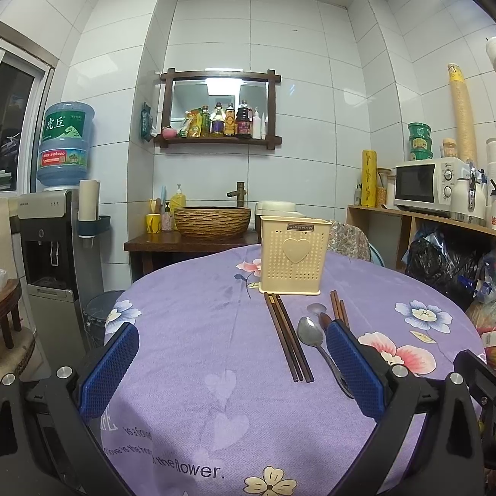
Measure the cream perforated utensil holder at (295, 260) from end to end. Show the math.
Actual size ≈ 13.2 cm
Edge pixels: (261, 254), (325, 257)
Apparent size = √((325 - 261)² + (257 - 254)²) = 64 px
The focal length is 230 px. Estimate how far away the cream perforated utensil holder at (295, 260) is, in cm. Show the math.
Distance from the camera = focal length × actual size / apparent size = 230 × 13.2 / 64 = 47.4 cm
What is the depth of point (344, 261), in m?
0.709
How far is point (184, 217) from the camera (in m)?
1.040
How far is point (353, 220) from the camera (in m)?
1.450
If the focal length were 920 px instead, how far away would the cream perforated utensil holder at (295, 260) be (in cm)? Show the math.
Distance from the camera = focal length × actual size / apparent size = 920 × 13.2 / 64 = 189.8 cm
